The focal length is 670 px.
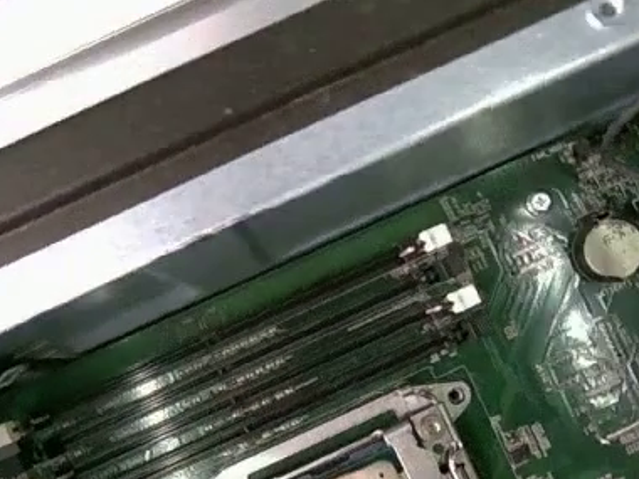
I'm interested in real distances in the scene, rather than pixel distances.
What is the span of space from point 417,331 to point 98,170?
0.161 m

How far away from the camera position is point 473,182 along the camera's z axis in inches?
8.90

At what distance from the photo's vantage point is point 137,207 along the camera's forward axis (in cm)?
7.3

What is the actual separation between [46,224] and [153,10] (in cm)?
21.0

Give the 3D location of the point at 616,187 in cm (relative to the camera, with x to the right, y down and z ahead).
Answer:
(10.0, -1.7, 22.7)

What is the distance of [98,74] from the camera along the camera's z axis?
260mm

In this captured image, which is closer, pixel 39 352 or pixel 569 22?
pixel 569 22

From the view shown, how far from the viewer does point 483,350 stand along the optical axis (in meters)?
0.219

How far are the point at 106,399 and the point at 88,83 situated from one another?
0.406ft

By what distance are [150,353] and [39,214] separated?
0.152 meters

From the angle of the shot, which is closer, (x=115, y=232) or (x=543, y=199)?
(x=115, y=232)

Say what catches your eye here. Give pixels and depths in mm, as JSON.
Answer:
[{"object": "case wall", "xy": [269, 182], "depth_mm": 74}]

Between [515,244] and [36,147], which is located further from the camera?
[515,244]

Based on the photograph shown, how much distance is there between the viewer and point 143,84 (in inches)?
2.88

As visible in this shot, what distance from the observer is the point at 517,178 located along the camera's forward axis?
0.226 meters

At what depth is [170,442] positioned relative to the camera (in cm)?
21.3

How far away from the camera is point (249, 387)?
0.215 meters

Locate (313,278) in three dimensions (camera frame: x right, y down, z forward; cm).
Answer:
(-0.2, 1.3, 22.0)
